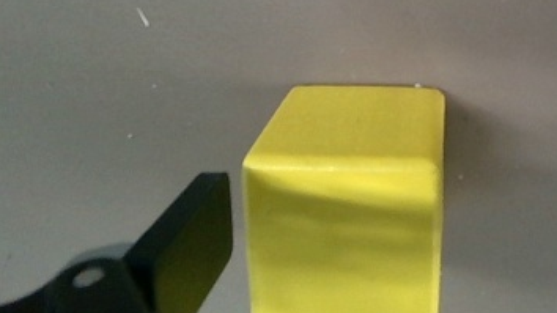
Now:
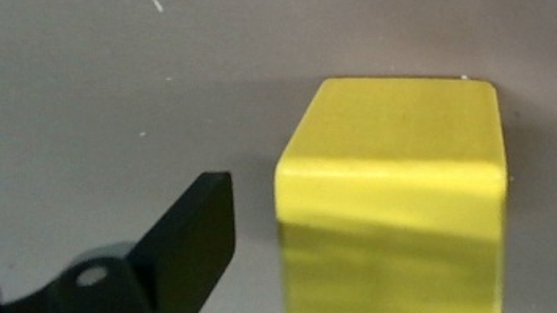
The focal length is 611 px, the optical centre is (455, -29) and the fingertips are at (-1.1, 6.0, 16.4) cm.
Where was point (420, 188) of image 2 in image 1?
[366, 181]
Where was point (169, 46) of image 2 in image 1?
[154, 57]
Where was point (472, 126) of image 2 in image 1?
[417, 128]
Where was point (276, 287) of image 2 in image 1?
[243, 270]
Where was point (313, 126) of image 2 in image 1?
[278, 128]
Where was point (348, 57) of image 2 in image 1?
[313, 67]
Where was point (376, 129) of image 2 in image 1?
[333, 131]
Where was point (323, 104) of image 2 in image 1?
[289, 109]
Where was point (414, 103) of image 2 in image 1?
[369, 108]
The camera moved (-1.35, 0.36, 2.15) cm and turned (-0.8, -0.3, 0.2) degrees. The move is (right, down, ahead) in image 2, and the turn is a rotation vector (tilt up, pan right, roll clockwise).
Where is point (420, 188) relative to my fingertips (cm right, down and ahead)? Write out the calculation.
Same point in image 1: (366, 181)
Lens distortion: small
Without the rotation = (366, 181) rotated by (0.8, 0.3, -0.2) degrees = (370, 172)
Parallax in x = 370 − 420 = -50 px
Pixels from centre = 370 − 455 = -85 px
Depth = (focal length × move right − pixels from centre × move ahead) ÷ parallax = (611 × (-1.35) − (-85) × 2.15) ÷ (-50) = (-824.85 − (-182.75)) ÷ (-50) = -642.1 ÷ (-50) = 12.8 cm
Right of the camera = (x − centre x) × depth ÷ focal length = (420 − 455) × 12.8 ÷ 611 = -0.7 cm
Down from the camera = (y − centre y) × depth ÷ focal length = (188 − (-29)) × 12.8 ÷ 611 = 4.5 cm
Offset = (right, down, depth) − fingertips = (-0.7, 4.5, 12.8) − (-1.1, 6.0, 16.4) = (0.4, -1.5, -3.6) cm
Between the fingers? maybe
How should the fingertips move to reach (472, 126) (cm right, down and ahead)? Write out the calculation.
Same point in image 1: (417, 128)
Lens distortion: small
Without the rotation = (417, 128) rotated by (0.8, 0.3, -0.2) degrees = (421, 119)
Parallax in x = 421 − 472 = -51 px
Pixels from centre = 421 − 455 = -34 px
Depth = (focal length × move right − pixels from centre × move ahead) ÷ parallax = (611 × (-1.35) − (-34) × 2.15) ÷ (-51) = (-824.85 − (-73.1)) ÷ (-51) = -751.75 ÷ (-51) = 14.7 cm
Right of the camera = (x − centre x) × depth ÷ focal length = (472 − 455) × 14.7 ÷ 611 = 0.4 cm
Down from the camera = (y − centre y) × depth ÷ focal length = (126 − (-29)) × 14.7 ÷ 611 = 3.7 cm
Offset = (right, down, depth) − fingertips = (0.4, 3.7, 14.7) − (-1.1, 6.0, 16.4) = (1.5, -2.3, -1.7) cm
Between the fingers? no
